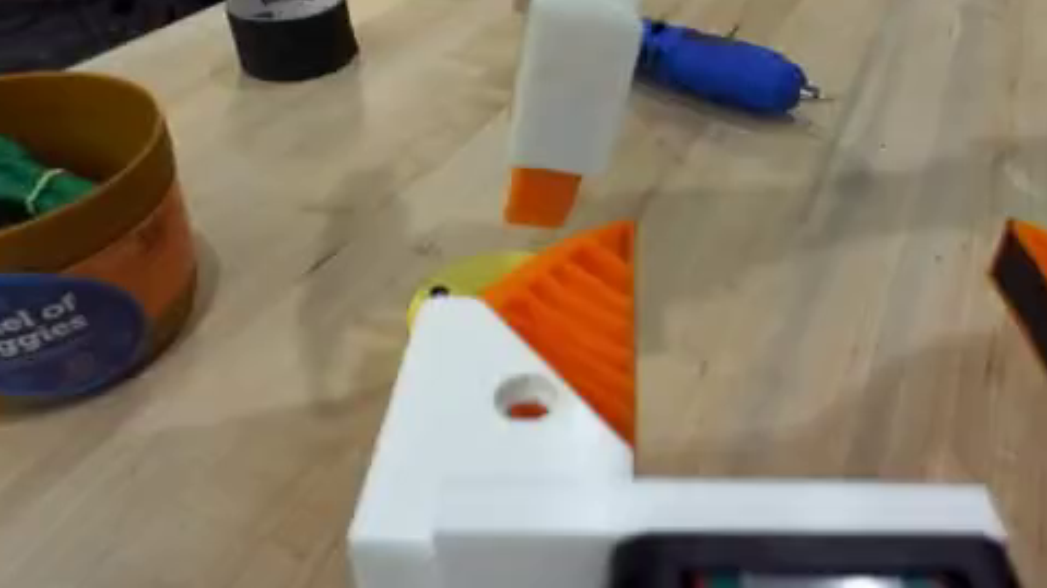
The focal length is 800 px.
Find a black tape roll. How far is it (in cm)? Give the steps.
Location: (291, 27)
Opposite edges: (235, 43), (347, 15)
Apparent span = sqrt((347 - 235)^2 + (43 - 15)^2) = 115 px
Real span ≈ 8.2 cm
Distance = focal length * real span / apparent span = 800 * 8.2 / 115 = 57.0 cm
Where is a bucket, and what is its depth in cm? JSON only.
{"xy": [55, 272], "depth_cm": 30.5}
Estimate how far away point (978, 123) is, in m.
0.575
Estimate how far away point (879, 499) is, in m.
0.101
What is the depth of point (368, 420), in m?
0.346
